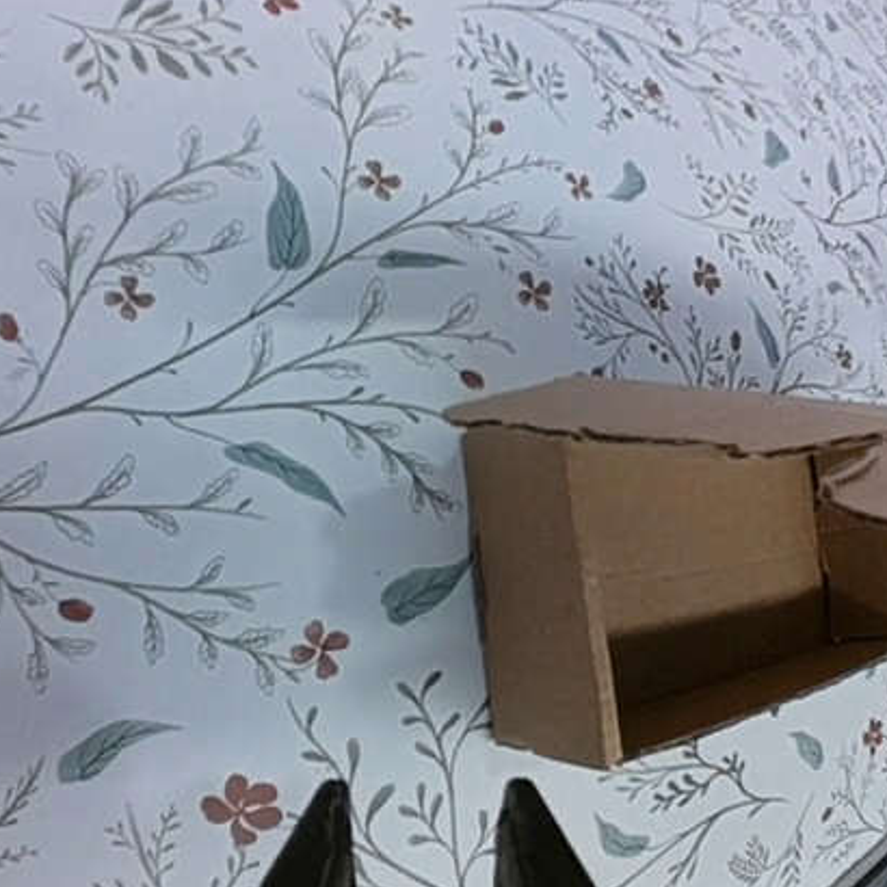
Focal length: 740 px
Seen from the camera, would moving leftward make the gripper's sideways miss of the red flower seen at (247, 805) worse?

no

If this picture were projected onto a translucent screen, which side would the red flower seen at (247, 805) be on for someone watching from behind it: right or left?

right

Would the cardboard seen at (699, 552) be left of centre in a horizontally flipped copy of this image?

yes

